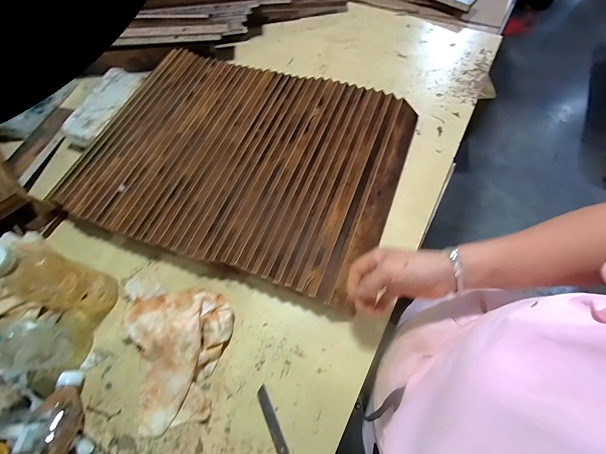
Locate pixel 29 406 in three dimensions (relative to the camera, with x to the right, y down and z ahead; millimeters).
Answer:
(-430, 283, 442)

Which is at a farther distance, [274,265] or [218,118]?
[218,118]

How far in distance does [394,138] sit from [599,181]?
1808 millimetres

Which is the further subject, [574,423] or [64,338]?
[64,338]

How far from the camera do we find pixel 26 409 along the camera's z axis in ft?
1.465

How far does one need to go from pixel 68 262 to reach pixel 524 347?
561mm

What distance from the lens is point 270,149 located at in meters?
0.570

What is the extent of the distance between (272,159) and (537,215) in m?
1.575

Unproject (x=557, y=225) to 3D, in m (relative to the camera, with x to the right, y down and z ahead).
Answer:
(0.266, -0.002, 0.293)

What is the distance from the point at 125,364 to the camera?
464 mm

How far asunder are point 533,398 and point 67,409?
1.845ft

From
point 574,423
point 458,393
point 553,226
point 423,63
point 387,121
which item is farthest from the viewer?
point 423,63

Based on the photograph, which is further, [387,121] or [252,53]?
[252,53]

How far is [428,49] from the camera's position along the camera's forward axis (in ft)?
2.416

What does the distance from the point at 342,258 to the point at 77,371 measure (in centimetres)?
46.9

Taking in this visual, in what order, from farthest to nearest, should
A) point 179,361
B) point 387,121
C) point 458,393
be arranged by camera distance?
point 387,121
point 179,361
point 458,393

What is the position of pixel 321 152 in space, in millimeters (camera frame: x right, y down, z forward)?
(37, -148, 559)

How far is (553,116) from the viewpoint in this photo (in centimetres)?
180.4

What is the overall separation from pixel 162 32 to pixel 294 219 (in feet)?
1.919

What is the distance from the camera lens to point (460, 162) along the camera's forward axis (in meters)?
1.566

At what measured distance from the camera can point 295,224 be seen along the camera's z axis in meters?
0.496

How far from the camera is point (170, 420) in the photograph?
43.0 cm

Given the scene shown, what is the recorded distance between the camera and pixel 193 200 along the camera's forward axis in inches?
20.66
